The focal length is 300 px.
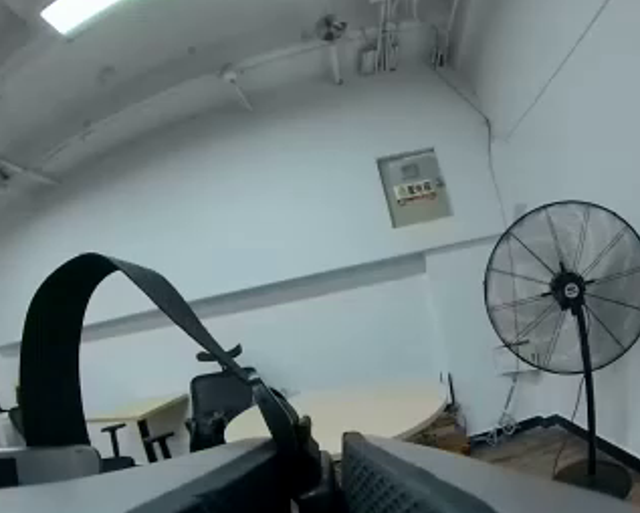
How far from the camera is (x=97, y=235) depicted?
103.27 inches

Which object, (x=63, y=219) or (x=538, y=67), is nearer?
(x=538, y=67)

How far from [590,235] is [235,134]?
262.5 cm

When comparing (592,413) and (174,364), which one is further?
(174,364)

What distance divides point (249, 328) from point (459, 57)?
293.5 cm

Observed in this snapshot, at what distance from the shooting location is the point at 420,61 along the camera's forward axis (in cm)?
253.8

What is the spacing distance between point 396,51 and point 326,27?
0.848 metres

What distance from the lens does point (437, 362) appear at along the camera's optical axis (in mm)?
2220

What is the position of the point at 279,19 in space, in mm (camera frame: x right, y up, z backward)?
(-292, 1771, -2009)

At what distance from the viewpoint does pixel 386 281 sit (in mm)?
2343

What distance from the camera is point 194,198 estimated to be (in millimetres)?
2543

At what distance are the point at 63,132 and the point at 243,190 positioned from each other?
1.995 m

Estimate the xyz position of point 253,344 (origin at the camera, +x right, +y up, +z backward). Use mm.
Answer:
(-541, -707, -2382)

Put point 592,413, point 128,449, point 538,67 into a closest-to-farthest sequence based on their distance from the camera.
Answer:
point 592,413
point 538,67
point 128,449

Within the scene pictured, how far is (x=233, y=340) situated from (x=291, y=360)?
20.30 inches

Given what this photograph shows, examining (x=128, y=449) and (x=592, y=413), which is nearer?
(x=592, y=413)

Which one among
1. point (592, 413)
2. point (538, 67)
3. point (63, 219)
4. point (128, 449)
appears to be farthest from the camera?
point (63, 219)

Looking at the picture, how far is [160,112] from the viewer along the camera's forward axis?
8.205 feet

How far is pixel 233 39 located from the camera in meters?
2.098

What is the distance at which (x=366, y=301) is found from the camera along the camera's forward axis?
2.338 meters

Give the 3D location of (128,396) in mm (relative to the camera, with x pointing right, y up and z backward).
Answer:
(-1795, -1274, -2398)

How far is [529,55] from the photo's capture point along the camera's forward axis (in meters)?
1.541

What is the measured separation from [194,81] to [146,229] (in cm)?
133.6
